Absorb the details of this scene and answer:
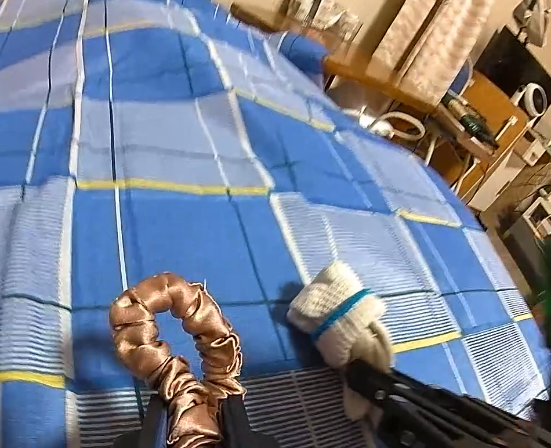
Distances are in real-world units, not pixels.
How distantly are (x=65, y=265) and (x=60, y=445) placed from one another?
0.114m

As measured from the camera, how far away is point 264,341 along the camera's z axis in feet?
0.732

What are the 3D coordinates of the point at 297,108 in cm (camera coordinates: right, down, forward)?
(3.6, -16.3, 48.6)

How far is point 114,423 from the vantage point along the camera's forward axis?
0.145 m

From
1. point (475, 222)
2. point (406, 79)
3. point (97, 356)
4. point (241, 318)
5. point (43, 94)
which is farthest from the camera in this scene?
point (406, 79)

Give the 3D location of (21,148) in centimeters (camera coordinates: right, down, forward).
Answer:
(-21.5, -8.1, 25.4)

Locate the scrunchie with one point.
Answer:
[180,352]

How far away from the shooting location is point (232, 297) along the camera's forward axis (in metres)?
0.237

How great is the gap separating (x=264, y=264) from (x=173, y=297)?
0.494 feet

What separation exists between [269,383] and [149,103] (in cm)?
32.9

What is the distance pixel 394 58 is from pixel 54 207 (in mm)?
1528

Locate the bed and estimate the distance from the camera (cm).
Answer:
(99, 149), 28.7 cm

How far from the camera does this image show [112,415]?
148 millimetres

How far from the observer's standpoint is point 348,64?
0.884 m

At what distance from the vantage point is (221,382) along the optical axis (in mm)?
116

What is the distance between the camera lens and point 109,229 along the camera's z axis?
0.763ft

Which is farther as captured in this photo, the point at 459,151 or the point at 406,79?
the point at 459,151

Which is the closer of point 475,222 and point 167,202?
point 167,202

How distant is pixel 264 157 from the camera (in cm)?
37.9
